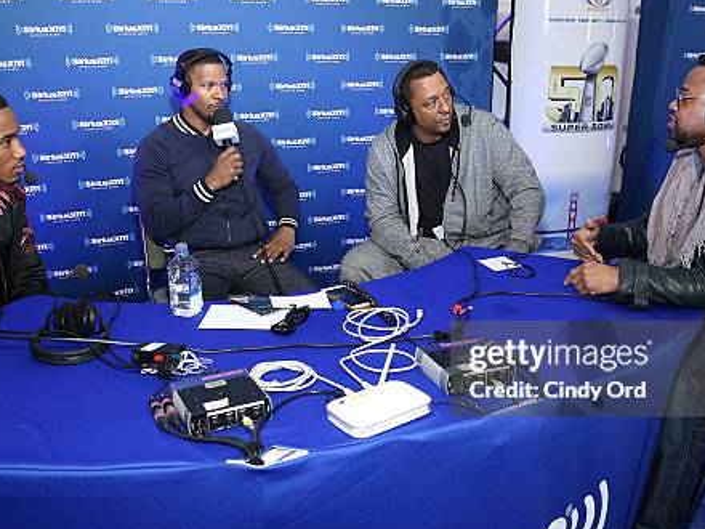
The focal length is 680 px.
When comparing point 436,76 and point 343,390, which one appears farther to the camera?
point 436,76

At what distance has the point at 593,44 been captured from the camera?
4320 mm

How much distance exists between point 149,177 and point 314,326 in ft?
5.45

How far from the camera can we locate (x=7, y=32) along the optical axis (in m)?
3.66

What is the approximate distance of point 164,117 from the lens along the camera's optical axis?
4.04m

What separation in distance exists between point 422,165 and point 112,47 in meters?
1.93

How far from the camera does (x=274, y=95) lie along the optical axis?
13.8 feet

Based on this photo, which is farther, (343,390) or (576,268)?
(576,268)

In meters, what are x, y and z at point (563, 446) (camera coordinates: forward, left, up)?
(1.61, -0.50, -0.43)

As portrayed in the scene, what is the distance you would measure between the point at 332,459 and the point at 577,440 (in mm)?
637

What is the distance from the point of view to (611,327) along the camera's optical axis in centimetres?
191

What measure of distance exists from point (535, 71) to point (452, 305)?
2821 millimetres

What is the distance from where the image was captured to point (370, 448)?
1.40 m

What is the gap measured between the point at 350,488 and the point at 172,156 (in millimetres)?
2312

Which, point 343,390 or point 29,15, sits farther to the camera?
point 29,15

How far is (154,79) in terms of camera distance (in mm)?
3962

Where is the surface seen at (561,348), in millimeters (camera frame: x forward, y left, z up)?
(1779, -552, -222)

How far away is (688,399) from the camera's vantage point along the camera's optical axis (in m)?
2.07

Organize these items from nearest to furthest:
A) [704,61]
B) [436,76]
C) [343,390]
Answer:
[343,390] → [704,61] → [436,76]

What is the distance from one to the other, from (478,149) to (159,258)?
1.66 m

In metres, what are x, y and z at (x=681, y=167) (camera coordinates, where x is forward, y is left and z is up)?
(2.48, -1.21, 0.36)

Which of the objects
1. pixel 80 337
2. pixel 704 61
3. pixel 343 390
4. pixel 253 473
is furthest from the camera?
pixel 704 61

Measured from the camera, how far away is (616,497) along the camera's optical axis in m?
1.83
